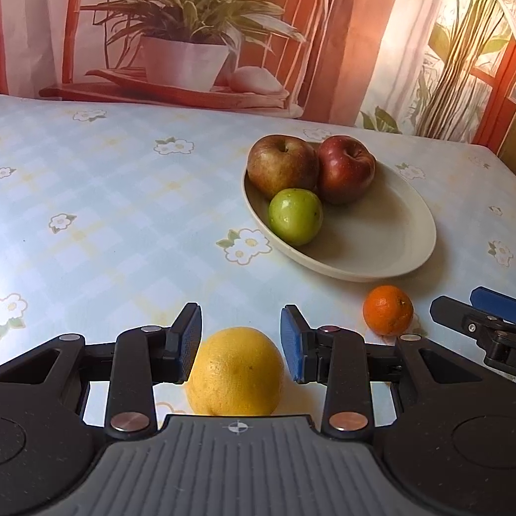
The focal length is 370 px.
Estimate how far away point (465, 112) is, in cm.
63.4
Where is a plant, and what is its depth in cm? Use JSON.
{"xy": [195, 6], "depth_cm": 48.8}
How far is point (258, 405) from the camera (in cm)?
16.7
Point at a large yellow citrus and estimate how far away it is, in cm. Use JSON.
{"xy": [239, 366], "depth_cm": 17.4}
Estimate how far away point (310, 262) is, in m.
0.276
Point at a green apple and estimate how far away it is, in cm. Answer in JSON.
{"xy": [294, 210], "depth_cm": 29.1}
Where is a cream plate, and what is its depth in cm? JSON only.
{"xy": [385, 234], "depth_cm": 34.3}
